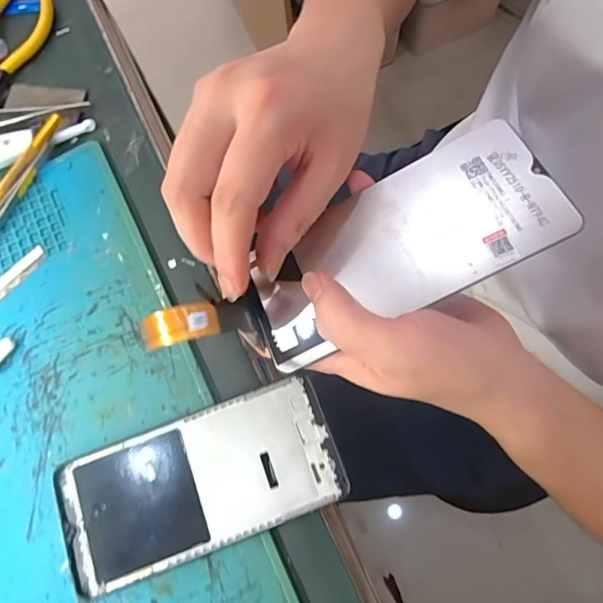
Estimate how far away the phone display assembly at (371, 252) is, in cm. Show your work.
Edges: (149, 351), (534, 157)
Physical size ≈ 21.2 cm
Size in the image = √((534 - 149)² + (351 - 157)²) = 431 px
Focal length ≈ 450 px
Distance = focal length · physical size / size in the image = 450 · 21.2 / 431 = 22.1 cm
